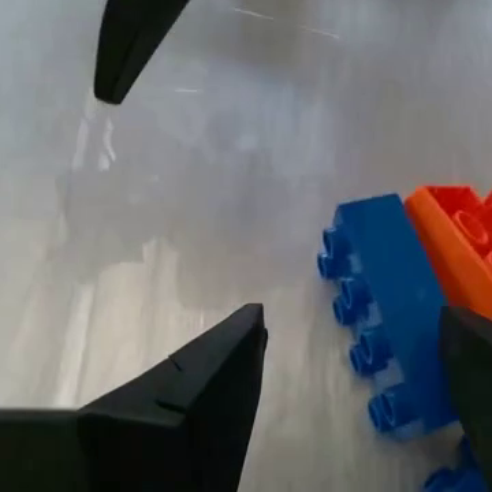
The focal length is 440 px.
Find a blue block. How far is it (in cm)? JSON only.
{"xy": [372, 258], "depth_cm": 11.9}
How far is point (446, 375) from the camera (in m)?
0.100
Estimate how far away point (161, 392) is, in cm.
6.4
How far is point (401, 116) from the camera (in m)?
0.188
